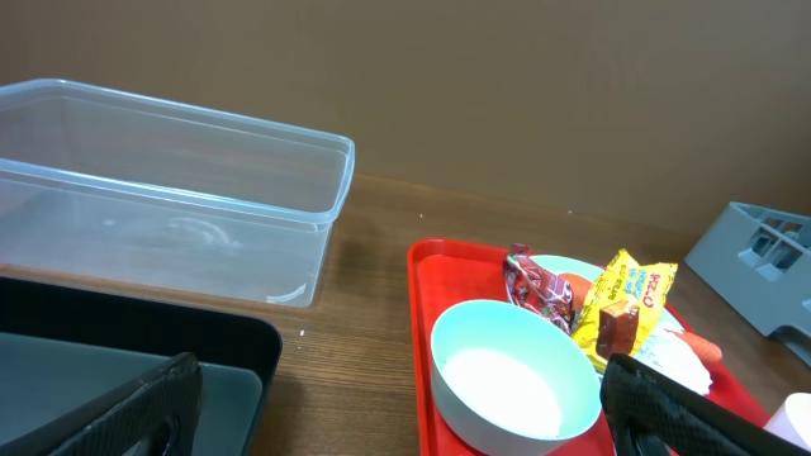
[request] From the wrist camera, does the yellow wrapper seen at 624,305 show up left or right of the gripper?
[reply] From what I can see, right.
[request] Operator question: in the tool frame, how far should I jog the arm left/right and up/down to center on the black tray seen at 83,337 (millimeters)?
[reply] The sideways and vertical offset from the gripper's axis to the black tray seen at 83,337 is 215 millimeters to the left and 112 millimeters down.
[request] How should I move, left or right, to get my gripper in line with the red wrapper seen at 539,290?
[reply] I'd say right.
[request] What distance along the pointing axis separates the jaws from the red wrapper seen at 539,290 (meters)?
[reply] Still 0.249 meters.
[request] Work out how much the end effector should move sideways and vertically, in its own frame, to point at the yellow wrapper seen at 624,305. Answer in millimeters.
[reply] You'd move 174 millimeters to the right and 126 millimeters down.
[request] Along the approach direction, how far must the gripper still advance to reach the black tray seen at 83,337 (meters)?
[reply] About 0.140 meters along the axis.
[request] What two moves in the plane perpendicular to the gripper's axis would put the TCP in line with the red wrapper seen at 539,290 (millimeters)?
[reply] The alignment correction needed for the red wrapper seen at 539,290 in gripper coordinates is 124 millimeters to the right and 148 millimeters down.
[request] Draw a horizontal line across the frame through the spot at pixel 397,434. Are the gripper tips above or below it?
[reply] The gripper tips appear above the spot at pixel 397,434 in the frame.
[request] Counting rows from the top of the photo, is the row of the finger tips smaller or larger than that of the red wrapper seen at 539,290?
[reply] The row number is larger for the finger tips.
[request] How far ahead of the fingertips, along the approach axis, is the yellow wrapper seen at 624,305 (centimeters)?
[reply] Roughly 19.6 centimeters.
